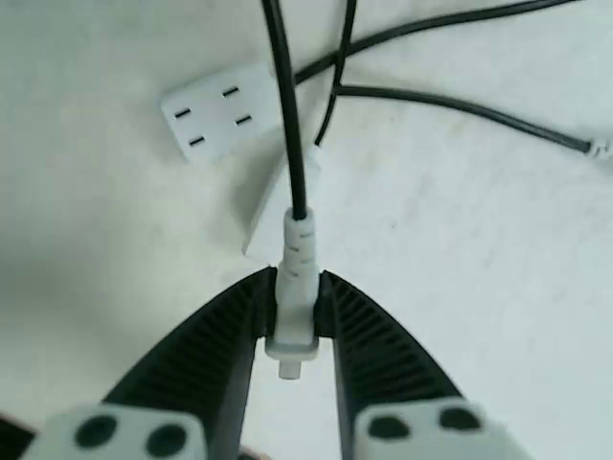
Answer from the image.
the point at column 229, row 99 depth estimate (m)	0.175
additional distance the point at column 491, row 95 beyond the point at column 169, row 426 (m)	0.130
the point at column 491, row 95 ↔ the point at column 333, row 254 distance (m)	0.106
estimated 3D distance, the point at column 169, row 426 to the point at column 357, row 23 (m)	0.175
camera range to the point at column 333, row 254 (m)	0.218
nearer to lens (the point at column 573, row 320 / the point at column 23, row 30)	point at column 23, row 30
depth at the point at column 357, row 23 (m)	0.189
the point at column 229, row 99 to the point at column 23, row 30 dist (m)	0.093
